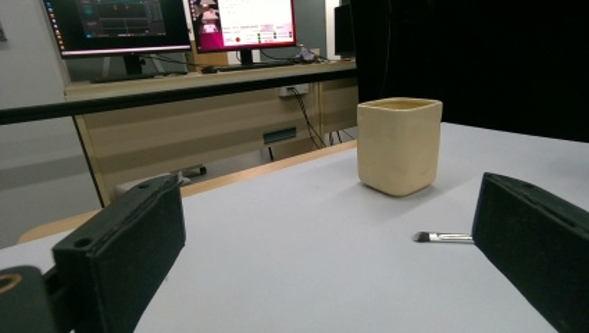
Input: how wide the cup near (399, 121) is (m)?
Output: 0.097 meters.
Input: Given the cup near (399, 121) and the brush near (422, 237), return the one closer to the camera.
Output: The brush.
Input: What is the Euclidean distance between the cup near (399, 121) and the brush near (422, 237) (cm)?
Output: 12.8 centimeters.
